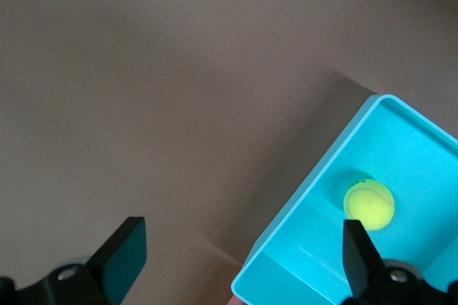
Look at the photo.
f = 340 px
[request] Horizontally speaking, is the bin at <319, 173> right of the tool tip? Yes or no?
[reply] yes
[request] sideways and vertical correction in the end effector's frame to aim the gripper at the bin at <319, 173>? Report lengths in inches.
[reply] It's 2.8 in right and 1.7 in down.
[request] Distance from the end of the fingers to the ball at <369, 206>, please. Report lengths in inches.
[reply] Distance is 11.6 in.
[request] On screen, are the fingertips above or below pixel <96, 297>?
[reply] In the 2D image, the fingertips are above pixel <96, 297>.
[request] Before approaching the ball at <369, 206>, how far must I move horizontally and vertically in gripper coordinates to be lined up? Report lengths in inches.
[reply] Go 5.4 in right and 3.8 in down.
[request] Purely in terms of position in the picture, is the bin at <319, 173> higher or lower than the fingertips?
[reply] The bin at <319, 173> is higher in the picture.
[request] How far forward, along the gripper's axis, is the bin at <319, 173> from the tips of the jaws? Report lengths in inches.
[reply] 8.5 in or so.
